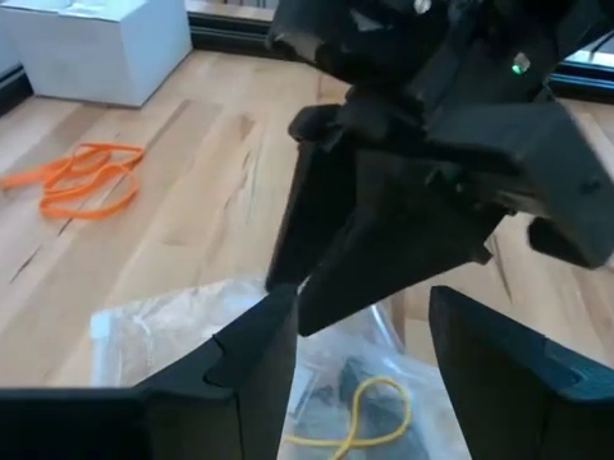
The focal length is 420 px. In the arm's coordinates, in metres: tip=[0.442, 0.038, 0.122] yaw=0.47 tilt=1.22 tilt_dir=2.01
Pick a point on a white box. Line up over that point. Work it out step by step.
White box: pixel (101, 49)
Spot straight below the gripper: below the image
Gap right in the image ≈ -0.205 m
Gap up in the image ≈ 0.300 m
Image right, in the arm's axes = (cos(yaw), sin(yaw)) = (cos(0.47), sin(0.47)) = (0.892, 0.453)
Image up, in the arm's axes = (-sin(yaw), cos(yaw)) = (-0.453, 0.892)
Move = gap right × image right + gap up × image up = -0.205 × (0.892, 0.453) + 0.300 × (-0.453, 0.892) = (-0.319, 0.175) m
Target = tip + move = (0.442, 0.038) + (-0.319, 0.175) = (0.123, 0.213) m
Distance to move = √((-0.319)² + 0.175²) = 0.364 m
Lined up to begin with (within 0.02 m)? 0.364 ≥ 0.02, so no
